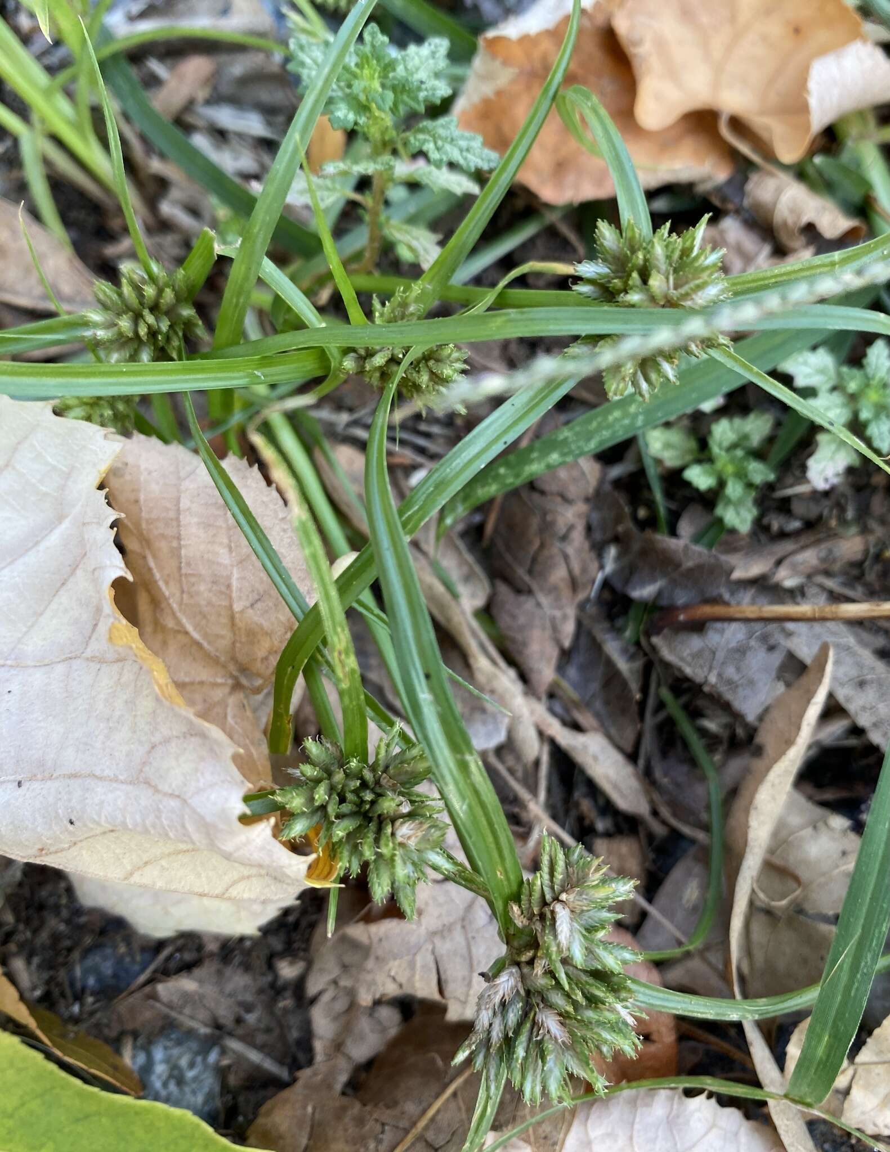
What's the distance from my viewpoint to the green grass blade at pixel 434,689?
approximately 94 millimeters
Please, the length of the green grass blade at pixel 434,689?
approximately 48 millimeters
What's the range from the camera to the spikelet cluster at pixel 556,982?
approximately 98 millimeters
